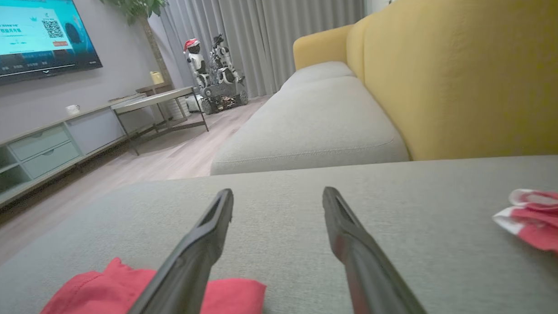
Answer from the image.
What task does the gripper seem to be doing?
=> Picking up cloth items from a sofa
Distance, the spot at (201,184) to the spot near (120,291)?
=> Best guess: 10.5 in.
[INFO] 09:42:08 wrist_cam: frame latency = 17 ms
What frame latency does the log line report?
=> 17 ms
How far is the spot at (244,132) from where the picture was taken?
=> Estimated at 30.9 in.
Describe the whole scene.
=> A gripper with two dark fingers is over a grey sofa with a yellow backrest, with red fabric below it and a crumpled red and white item to the right. Beyond the sofa are a coffee table, a low cabinet under a wall-mounted screen, and a plant. Two humanoid robots stand near grey curtains at the back.
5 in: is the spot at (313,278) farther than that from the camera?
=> yes
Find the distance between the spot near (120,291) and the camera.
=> I'd estimate 7.9 in.
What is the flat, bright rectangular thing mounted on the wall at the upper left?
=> A TV screen
